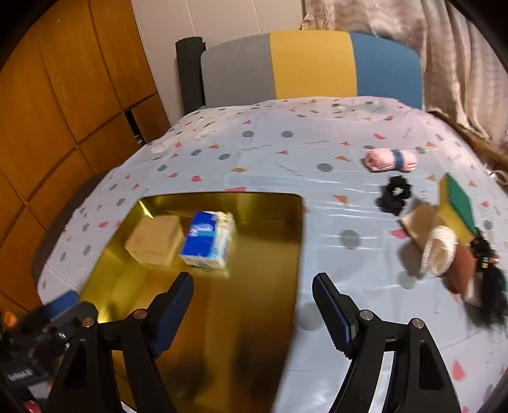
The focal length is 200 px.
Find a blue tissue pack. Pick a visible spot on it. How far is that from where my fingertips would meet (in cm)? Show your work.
Where the fingertips would meet: pixel (254, 275), depth ≈ 12.9 cm
Blue tissue pack: pixel (210, 243), depth ≈ 22.6 cm
Ahead = object depth - fingertip depth = 22.6 - 12.9 = 9.7 cm
Right of the fingertips ≈ -5.1 cm
Down from the fingertips ≈ -1.1 cm
Total distance = √(ahead² + right² + down²) = √(9.7² + (-5.1)² + (-1.1)²) = 11.0 cm
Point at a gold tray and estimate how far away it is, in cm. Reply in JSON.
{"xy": [254, 318], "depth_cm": 19.0}
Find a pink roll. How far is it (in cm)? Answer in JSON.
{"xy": [389, 160], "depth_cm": 28.9}
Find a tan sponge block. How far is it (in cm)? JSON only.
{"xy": [156, 240], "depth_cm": 23.1}
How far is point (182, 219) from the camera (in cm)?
31.0
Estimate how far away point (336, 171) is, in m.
0.331
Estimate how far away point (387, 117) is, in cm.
43.8
